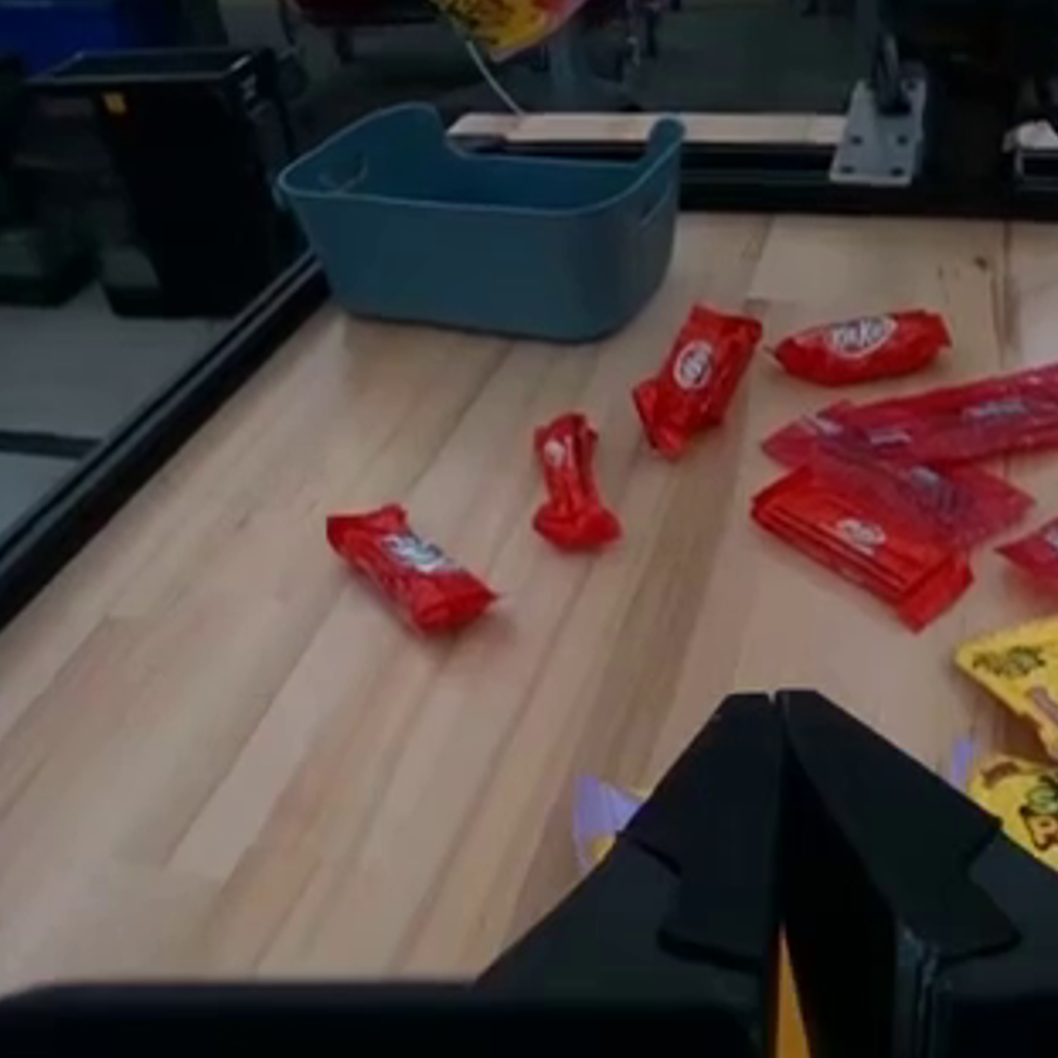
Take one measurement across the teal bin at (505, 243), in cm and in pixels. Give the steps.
Physical span ≈ 19.9 cm
Opposite edges: (295, 213), (672, 234)
Apparent span = √((672 − 295)² + (234 − 213)²) = 378 px
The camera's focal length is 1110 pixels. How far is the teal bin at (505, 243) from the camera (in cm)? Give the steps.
Distance from the camera = focal length × physical span / apparent span = 1110 × 19.9 / 378 = 58.4 cm
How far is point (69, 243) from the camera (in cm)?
259.8
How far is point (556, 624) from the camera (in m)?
0.42
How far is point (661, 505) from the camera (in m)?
0.47
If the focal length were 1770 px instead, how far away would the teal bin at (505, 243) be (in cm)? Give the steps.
Distance from the camera = focal length × physical span / apparent span = 1770 × 19.9 / 378 = 93.2 cm
